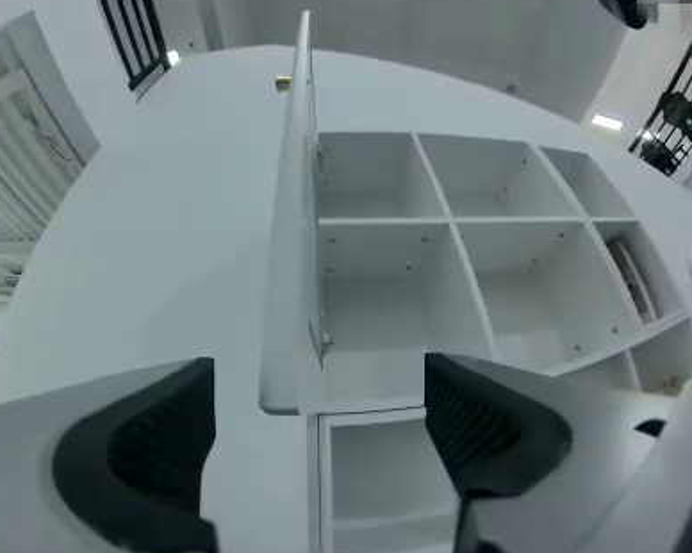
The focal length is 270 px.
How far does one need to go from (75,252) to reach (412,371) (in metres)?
1.142

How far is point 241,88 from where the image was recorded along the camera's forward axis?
4.158 feet

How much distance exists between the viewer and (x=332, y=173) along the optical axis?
2.512 feet

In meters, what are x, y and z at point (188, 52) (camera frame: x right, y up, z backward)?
(-2.805, 3.924, -3.271)

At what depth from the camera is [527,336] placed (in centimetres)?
68.4

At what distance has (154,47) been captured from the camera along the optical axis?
1432 mm

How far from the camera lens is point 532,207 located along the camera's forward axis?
75.1cm

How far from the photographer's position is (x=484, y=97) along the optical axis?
4.549 feet

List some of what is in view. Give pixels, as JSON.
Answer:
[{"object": "door", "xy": [291, 220]}]

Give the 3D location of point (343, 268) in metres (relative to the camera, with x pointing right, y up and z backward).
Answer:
(-0.006, 0.019, -0.655)

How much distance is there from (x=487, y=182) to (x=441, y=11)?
15.172 ft

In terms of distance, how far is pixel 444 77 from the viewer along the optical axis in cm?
150.0

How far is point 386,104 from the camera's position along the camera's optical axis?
1215mm

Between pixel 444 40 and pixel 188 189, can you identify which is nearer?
pixel 188 189

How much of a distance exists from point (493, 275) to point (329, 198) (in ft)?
1.834

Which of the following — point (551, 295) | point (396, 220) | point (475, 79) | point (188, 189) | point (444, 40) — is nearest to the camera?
point (396, 220)

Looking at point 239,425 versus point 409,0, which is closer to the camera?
point 239,425

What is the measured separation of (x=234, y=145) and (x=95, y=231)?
654 millimetres
